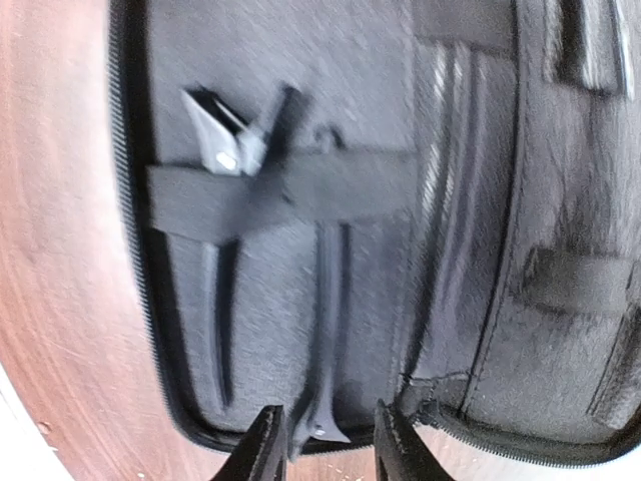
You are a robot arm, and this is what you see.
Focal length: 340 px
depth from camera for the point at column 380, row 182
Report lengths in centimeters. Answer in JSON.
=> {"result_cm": 9.1}
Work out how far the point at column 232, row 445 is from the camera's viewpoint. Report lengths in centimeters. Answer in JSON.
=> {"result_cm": 12.2}
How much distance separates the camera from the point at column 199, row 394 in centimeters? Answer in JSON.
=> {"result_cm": 11.6}
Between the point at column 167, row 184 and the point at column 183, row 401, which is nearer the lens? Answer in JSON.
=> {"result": "point at column 167, row 184"}
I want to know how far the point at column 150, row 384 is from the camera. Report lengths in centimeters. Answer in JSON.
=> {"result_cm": 12.4}
